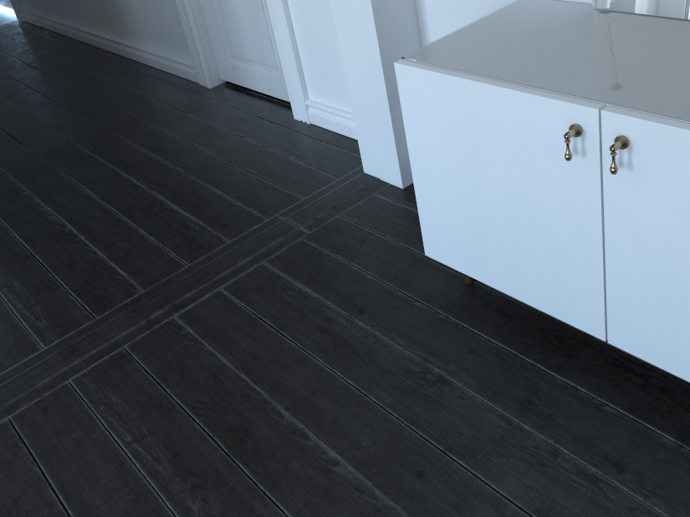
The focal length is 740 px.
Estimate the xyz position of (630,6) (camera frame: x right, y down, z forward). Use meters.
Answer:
(0.73, -0.64, 1.80)

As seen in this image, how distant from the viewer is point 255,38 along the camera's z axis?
353 centimetres

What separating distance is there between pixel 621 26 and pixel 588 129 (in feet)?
21.2

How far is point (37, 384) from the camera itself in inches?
87.9

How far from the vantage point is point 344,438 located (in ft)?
6.09

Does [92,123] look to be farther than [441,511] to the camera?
Yes

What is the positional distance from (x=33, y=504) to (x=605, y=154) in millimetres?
1549

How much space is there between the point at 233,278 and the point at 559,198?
1.21 meters

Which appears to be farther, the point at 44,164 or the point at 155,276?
the point at 44,164

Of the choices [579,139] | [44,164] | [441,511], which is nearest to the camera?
[579,139]

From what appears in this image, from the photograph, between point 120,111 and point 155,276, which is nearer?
point 155,276

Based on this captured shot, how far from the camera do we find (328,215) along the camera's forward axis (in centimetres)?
270

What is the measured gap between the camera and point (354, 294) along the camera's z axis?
2.30 metres

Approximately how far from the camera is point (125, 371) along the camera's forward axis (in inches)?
87.0

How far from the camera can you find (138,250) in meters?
2.74

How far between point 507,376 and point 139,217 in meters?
1.67

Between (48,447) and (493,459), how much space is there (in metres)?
1.14

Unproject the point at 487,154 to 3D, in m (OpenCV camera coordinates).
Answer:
(0.34, -0.25, 1.75)

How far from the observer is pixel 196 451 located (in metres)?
1.91

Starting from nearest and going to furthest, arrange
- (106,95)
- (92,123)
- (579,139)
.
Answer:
(579,139) < (92,123) < (106,95)

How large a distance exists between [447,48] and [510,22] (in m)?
0.70

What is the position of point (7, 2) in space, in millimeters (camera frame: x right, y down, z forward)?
(-3142, -2363, 6660)

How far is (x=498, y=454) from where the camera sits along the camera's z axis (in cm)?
173
